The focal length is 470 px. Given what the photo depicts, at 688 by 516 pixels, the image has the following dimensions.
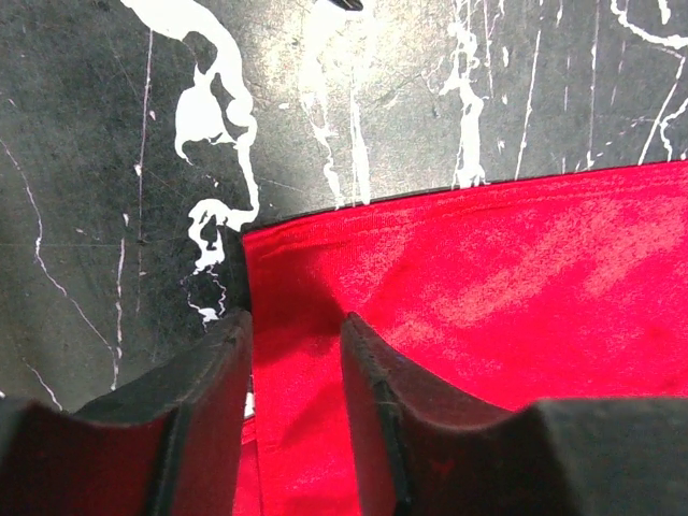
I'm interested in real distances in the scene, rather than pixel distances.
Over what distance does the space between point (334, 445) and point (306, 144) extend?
11.2 centimetres

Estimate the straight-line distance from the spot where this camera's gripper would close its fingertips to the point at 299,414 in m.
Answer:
0.040

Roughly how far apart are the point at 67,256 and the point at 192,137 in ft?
0.163

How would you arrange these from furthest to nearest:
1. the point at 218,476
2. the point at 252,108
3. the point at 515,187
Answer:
the point at 515,187, the point at 252,108, the point at 218,476

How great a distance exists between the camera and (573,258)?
0.174 metres

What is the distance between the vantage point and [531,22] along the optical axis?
139 millimetres

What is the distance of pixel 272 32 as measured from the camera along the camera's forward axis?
4.72 inches

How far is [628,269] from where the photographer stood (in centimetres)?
18.3

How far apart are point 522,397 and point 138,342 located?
0.490 feet

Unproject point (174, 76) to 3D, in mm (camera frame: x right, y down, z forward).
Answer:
(-44, -47, 117)

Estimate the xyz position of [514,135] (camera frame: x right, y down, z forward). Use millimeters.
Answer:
(53, -38, 151)

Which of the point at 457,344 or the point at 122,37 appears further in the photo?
the point at 457,344

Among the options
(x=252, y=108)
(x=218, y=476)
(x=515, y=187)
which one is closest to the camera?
(x=218, y=476)

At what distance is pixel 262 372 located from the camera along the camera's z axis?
0.510ft

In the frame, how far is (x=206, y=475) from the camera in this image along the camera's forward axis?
0.080m

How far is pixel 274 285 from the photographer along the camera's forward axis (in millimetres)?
145

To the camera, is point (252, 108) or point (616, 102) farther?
point (616, 102)

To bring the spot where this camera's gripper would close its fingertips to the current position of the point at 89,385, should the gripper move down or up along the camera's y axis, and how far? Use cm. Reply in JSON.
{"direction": "down", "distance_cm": 2.2}

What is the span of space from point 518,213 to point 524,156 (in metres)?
0.019

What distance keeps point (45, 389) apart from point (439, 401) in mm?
126

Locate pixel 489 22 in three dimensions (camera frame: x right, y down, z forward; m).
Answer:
(0.041, -0.067, 0.135)

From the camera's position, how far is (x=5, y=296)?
0.124 meters

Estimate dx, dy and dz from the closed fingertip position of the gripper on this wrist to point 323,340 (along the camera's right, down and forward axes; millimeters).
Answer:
(9, 9, 9)

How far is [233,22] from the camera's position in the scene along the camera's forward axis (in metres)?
0.116

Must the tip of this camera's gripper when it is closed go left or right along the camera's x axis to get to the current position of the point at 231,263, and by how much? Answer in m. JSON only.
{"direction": "left", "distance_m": 0.018}

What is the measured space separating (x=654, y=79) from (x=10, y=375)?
0.732 feet

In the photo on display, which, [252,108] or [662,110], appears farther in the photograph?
[662,110]
